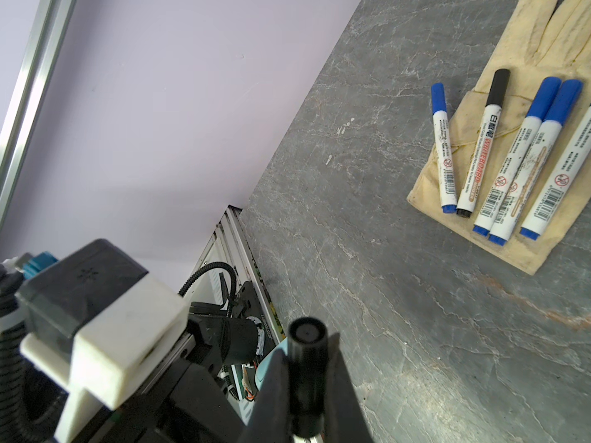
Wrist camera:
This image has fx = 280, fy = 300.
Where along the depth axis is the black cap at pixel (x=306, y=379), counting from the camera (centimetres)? roughly 8.4 cm
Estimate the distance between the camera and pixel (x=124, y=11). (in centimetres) roughly 42.3 cm
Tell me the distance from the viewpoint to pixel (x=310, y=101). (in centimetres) roughly 53.2 cm
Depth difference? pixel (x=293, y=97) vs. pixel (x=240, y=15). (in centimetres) roughly 11.1 cm
